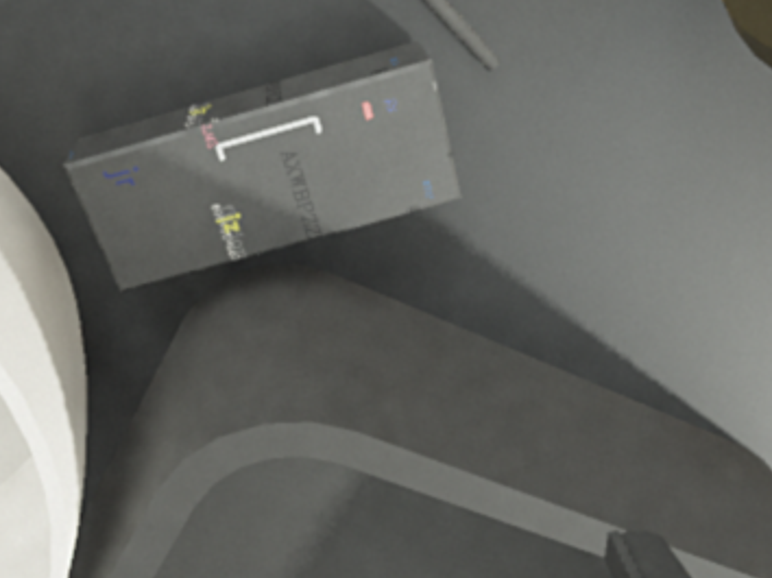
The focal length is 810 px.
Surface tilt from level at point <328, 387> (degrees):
90°
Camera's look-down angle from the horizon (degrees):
59°
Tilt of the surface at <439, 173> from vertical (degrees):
89°
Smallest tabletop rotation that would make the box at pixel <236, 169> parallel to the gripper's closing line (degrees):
14°
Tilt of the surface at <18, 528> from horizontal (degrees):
78°
